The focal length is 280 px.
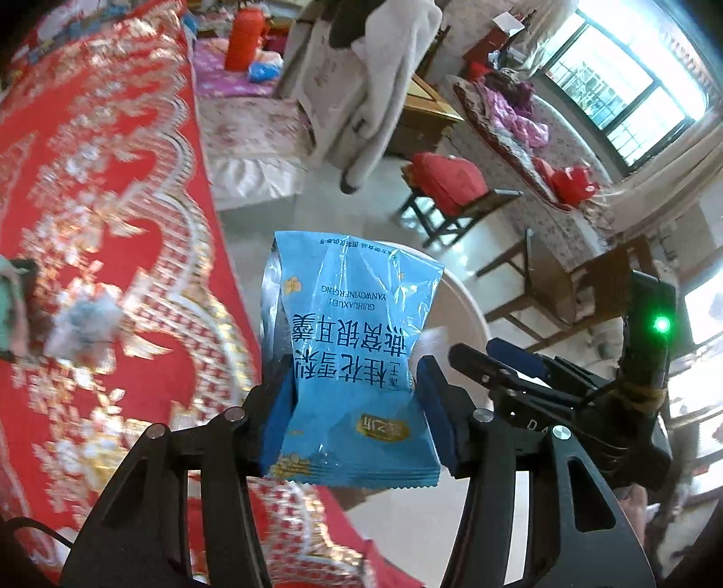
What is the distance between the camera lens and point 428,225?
1315mm

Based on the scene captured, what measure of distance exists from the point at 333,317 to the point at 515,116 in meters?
2.545

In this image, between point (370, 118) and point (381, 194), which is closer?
point (370, 118)

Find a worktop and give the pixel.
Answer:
(113, 180)

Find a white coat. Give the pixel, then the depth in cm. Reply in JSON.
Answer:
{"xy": [374, 91], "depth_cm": 43.4}

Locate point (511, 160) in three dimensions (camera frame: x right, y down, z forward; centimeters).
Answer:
(113.4, -99.7, 165.4)

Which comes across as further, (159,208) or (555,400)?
(159,208)

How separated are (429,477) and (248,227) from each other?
3.631ft

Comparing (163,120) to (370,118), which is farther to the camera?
(370,118)

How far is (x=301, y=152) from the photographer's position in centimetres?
68.4

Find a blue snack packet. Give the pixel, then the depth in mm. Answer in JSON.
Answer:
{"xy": [356, 326], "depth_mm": 109}

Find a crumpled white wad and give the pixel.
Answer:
[86, 326]

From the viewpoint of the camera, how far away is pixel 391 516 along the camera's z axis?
0.735 m

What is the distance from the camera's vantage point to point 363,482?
0.087m

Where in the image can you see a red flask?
[244,35]

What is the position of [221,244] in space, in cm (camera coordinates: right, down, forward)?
(-11.6, -4.4, 21.5)

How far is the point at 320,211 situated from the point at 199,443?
1.232m

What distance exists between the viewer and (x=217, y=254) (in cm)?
20.3

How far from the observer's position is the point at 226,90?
0.733 meters

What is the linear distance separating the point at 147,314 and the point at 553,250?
2.154 meters

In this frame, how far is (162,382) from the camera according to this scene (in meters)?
0.144

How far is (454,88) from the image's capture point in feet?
5.909
